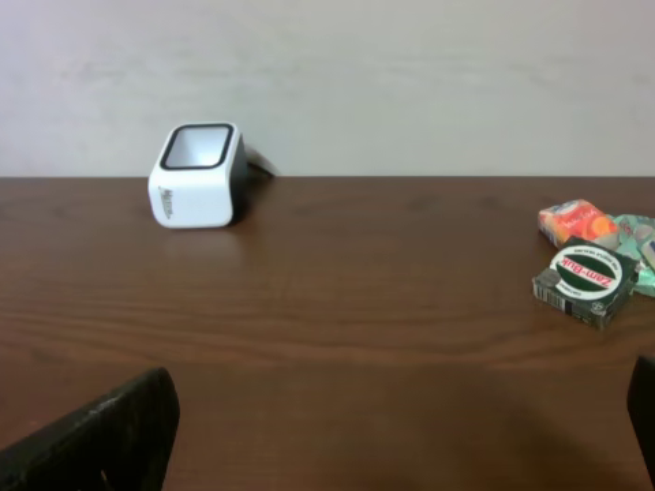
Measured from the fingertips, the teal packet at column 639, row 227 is 408 mm away.
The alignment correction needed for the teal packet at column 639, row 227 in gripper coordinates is 234 mm to the right and 91 mm down.
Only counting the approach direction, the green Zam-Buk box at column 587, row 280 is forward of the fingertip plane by 243 mm.
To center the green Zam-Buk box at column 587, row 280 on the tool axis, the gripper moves 155 mm to the right and 105 mm down.
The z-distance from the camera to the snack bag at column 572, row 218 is 438 mm.
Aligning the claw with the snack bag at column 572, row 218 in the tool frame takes 174 mm to the right and 89 mm down.
